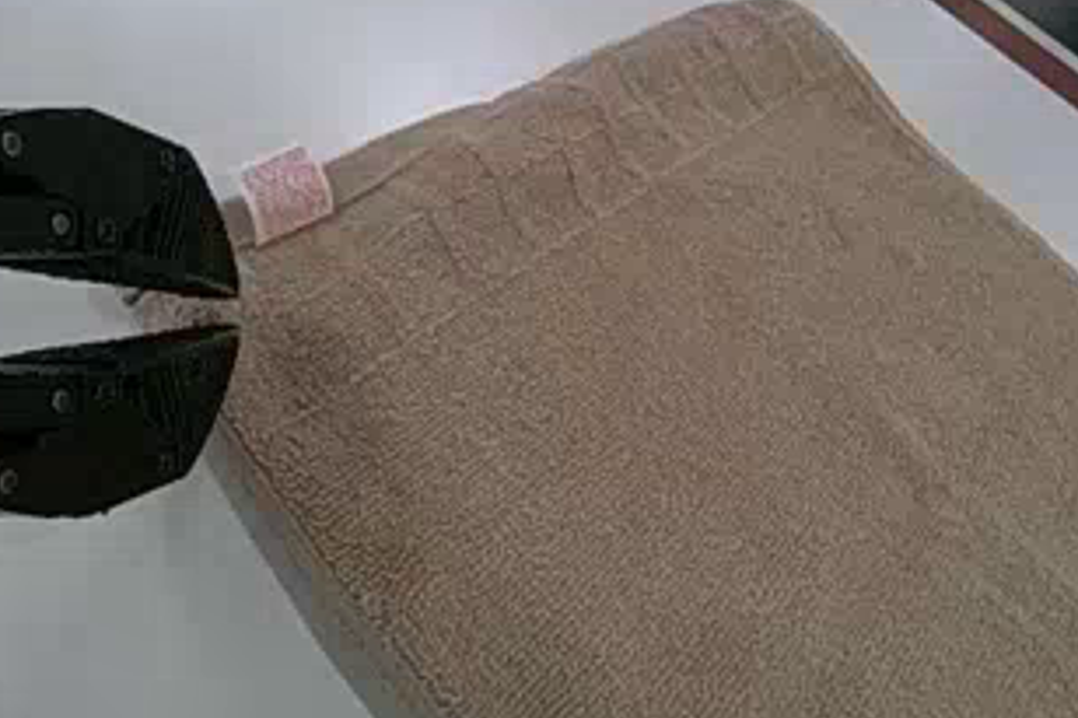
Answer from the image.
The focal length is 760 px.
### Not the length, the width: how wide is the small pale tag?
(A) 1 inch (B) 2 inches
(A) 1 inch

